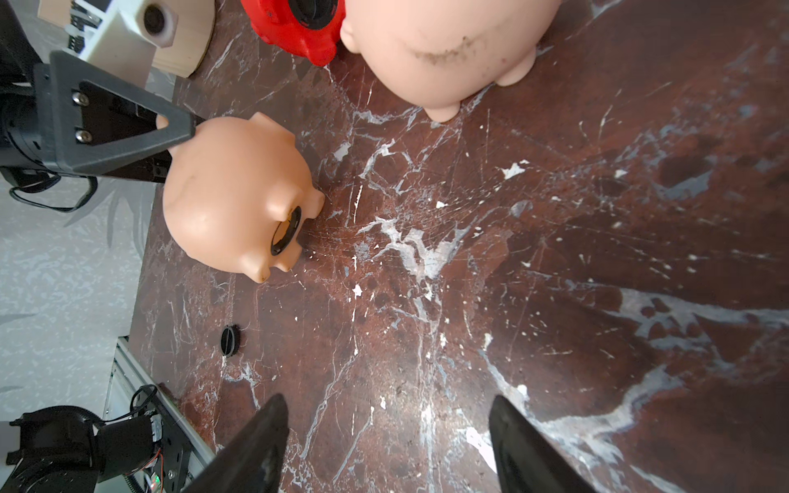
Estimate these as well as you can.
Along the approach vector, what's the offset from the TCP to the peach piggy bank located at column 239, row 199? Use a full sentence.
Ignoring sideways offset, the peach piggy bank located at column 239, row 199 is ahead of the fingertips along the gripper's pointing direction by 117mm.
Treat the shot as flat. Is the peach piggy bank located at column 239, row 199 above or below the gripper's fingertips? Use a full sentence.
In the shot, the peach piggy bank located at column 239, row 199 is above the gripper's fingertips.
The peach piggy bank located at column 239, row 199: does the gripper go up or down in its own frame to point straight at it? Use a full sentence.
In the gripper frame, the vertical direction toward the peach piggy bank located at column 239, row 199 is up.
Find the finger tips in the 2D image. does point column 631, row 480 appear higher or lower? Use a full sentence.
In the 2D image, point column 631, row 480 appears lower than the finger tips.
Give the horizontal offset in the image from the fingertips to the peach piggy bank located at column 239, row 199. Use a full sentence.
Taken left-right from the claw, the peach piggy bank located at column 239, row 199 is located 99mm left.
